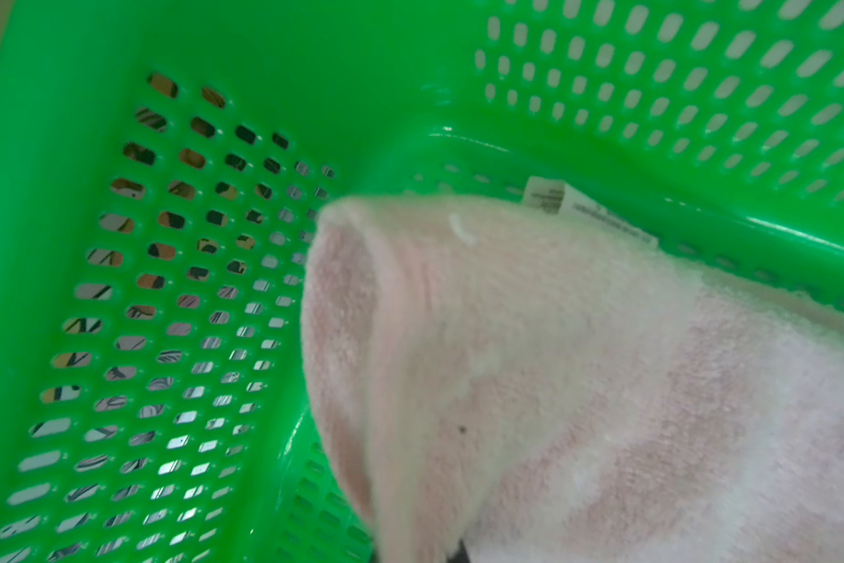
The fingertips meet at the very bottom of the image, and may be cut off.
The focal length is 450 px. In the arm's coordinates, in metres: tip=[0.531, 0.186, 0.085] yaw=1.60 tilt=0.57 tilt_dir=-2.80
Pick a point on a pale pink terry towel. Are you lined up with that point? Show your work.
Pale pink terry towel: pixel (755, 518)
Going straight down, the gripper lands at: (444, 482)
Offset right in the picture ~ 0.083 m
Offset up in the picture ~ -0.003 m
Picture right, in the arm's axes = (cos(yaw), sin(yaw)) = (cos(1.60), sin(1.60)) = (-0.029, 1.000)
Picture up, in the arm's axes = (-sin(yaw), cos(yaw)) = (-1.000, -0.029)
Move = offset right * picture right + offset up * picture up = 0.083 * (-0.029, 1.000) + (-0.003) * (-1.000, -0.029) = (0.001, 0.083) m
Goal = tip + move = (0.531, 0.186) + (0.001, 0.083) = (0.532, 0.269) m
Length of the move = sqrt(0.001**2 + 0.083**2) = 0.083 m
Lined up (within 0.02 m)? 0.083 >= 0.02, so no
